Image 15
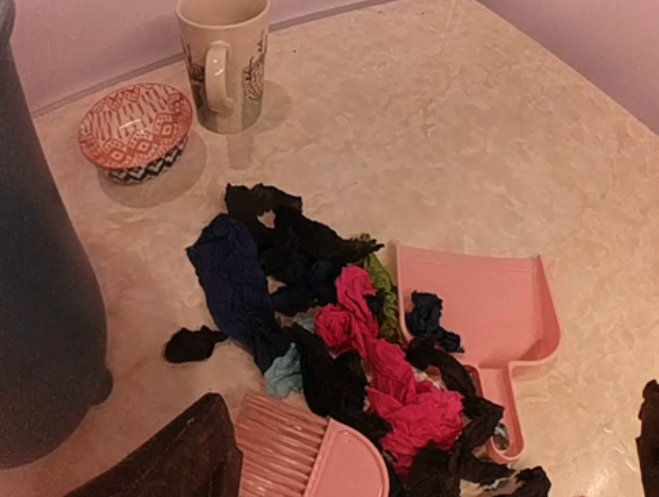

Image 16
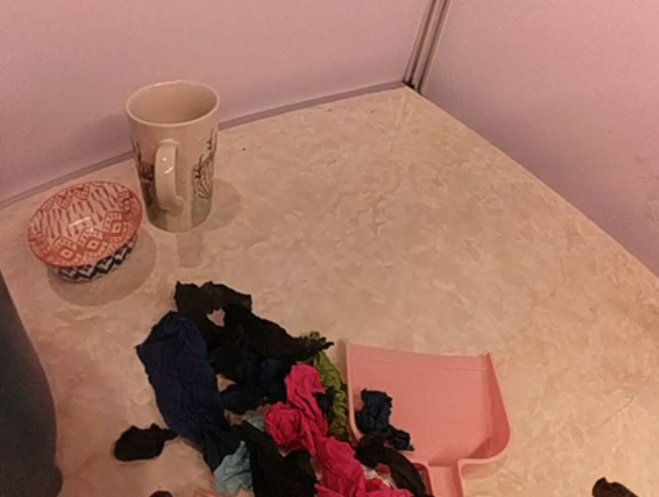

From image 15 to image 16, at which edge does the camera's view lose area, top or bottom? Bottom
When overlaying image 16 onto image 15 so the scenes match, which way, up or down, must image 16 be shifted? Up
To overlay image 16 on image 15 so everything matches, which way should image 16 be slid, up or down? Up
